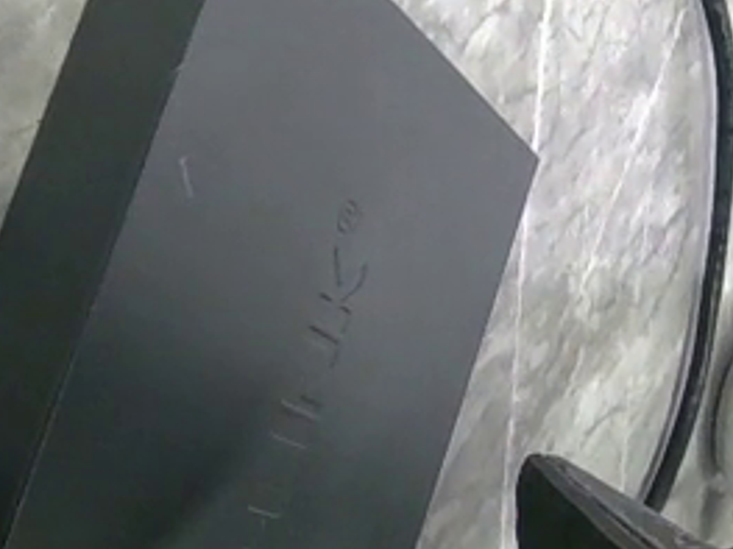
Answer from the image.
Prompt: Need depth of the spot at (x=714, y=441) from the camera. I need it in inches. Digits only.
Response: 16.6

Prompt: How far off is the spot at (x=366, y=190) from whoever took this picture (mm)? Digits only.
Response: 184

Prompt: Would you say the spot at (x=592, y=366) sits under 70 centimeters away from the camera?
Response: yes

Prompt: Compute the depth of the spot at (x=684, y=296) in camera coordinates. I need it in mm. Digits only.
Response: 380

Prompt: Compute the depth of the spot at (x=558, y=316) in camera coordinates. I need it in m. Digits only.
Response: 0.307

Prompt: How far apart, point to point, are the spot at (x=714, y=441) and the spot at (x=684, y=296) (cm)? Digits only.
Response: 7.3

